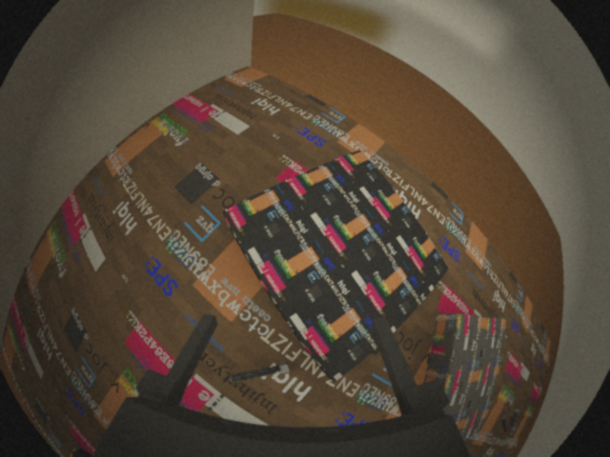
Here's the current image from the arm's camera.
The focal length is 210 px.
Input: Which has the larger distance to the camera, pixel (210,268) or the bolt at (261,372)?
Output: pixel (210,268)
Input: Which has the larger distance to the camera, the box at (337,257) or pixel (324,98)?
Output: pixel (324,98)
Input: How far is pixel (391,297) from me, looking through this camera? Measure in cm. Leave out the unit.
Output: 19.4
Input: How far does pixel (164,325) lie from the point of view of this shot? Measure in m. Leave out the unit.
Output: 0.184
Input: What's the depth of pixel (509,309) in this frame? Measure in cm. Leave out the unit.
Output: 27.3
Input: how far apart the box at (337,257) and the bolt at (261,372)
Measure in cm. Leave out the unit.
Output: 14.6
